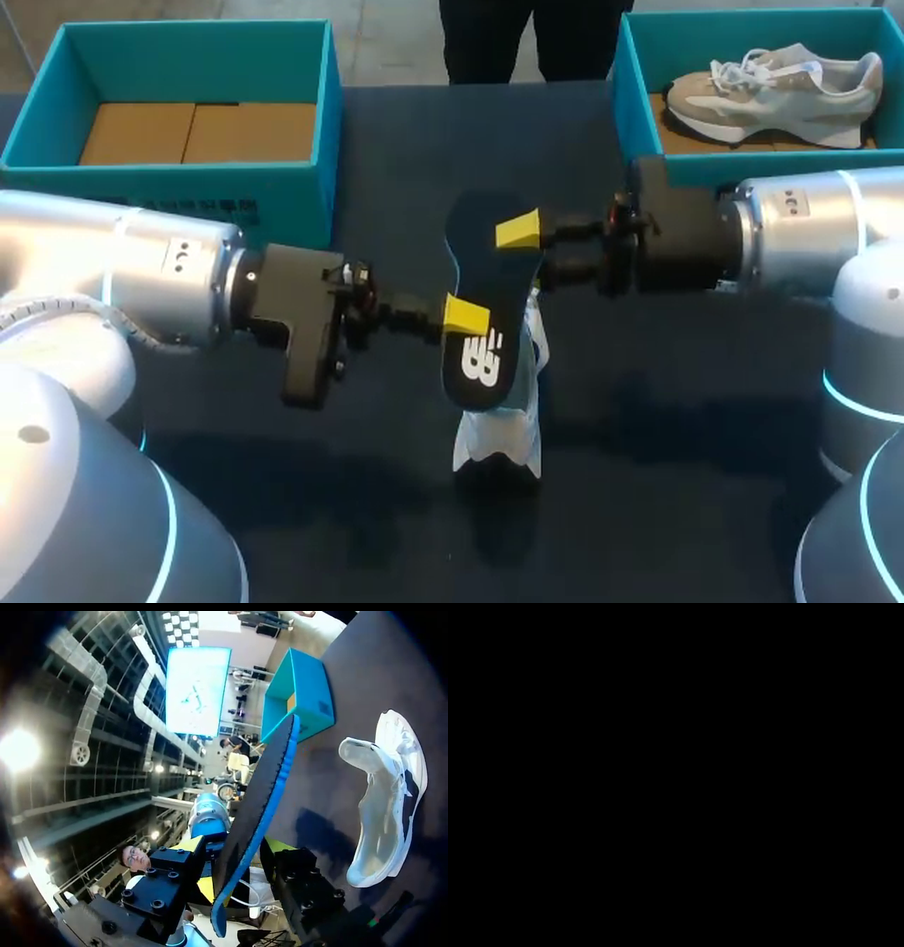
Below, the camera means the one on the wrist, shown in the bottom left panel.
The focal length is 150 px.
Which has more distance from the camera: the point at (235, 809) or the point at (111, 768)? point at (111, 768)
Of the point at (122, 784) and the point at (209, 751), which one is farther from the camera? point at (209, 751)
Please give distance of the point at (111, 768) from the point at (211, 662). Give it in meters. 4.68
closer one? the point at (176, 755) / the point at (211, 662) point at (211, 662)
